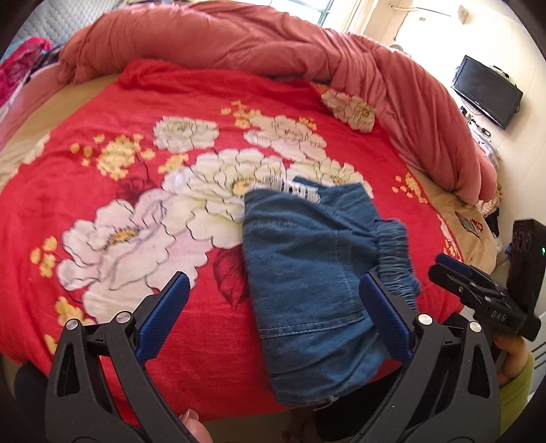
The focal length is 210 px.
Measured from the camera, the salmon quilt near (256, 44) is 44 centimeters away.
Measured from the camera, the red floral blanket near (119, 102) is 30 centimeters away.
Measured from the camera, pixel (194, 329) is 13 centimeters away.
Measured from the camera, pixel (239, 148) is 30 centimeters away.
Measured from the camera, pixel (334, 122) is 49 centimeters away.
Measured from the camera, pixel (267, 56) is 44 centimeters away.
